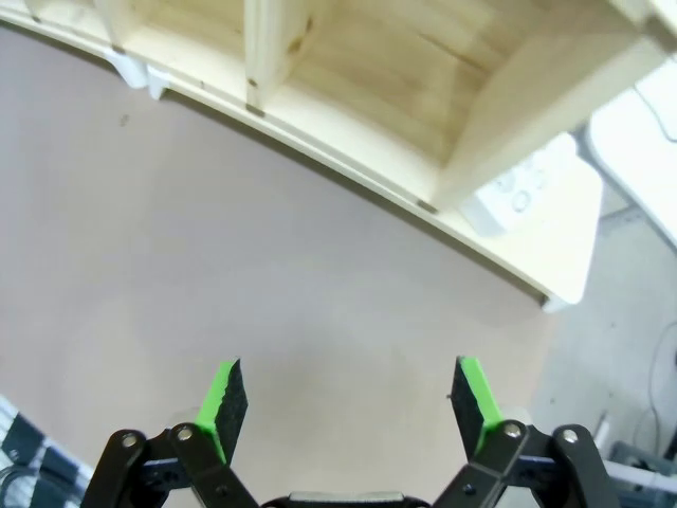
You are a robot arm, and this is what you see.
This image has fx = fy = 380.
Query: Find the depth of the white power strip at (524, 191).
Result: roughly 14.0 in
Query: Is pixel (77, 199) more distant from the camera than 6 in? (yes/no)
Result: yes
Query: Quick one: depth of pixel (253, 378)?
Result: roughly 14.3 in
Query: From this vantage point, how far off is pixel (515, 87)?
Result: roughly 10.4 in
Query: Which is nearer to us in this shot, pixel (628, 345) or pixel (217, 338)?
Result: pixel (217, 338)
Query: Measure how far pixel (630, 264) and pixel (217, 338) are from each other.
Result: roughly 84.0 in
